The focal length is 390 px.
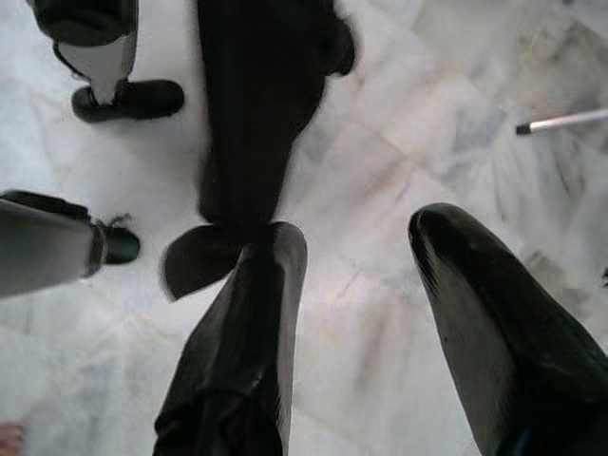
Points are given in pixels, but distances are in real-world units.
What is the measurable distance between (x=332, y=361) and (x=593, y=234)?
78.3 cm

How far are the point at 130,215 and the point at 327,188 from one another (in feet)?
1.256

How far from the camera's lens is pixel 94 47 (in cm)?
40.4

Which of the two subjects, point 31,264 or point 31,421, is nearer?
point 31,264

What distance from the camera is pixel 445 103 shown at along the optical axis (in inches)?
35.46

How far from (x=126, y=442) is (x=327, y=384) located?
1.249ft

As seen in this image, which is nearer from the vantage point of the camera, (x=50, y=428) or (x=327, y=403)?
(x=50, y=428)

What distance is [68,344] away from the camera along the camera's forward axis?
0.654 metres

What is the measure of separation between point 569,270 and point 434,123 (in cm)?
52.5

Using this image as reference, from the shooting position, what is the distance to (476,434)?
70mm

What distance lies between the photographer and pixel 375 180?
83.7cm

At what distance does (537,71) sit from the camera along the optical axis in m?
0.981

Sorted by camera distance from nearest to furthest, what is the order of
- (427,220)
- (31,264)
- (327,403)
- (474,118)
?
1. (427,220)
2. (31,264)
3. (327,403)
4. (474,118)

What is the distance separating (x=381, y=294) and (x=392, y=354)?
13.2cm

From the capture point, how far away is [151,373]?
68.8 cm

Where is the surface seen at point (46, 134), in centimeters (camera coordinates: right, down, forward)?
(-44.3, -15.4, 66.0)

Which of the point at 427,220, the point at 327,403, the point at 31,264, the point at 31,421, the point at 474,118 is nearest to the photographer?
the point at 427,220

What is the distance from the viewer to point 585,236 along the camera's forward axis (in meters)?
0.998

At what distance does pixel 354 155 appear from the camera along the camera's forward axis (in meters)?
0.827

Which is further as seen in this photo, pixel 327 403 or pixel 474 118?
pixel 474 118

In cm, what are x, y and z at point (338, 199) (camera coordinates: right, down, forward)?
(7.6, -5.0, 80.9)

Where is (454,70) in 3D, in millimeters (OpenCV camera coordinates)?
(364, -367, 913)

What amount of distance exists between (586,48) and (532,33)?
0.182 meters
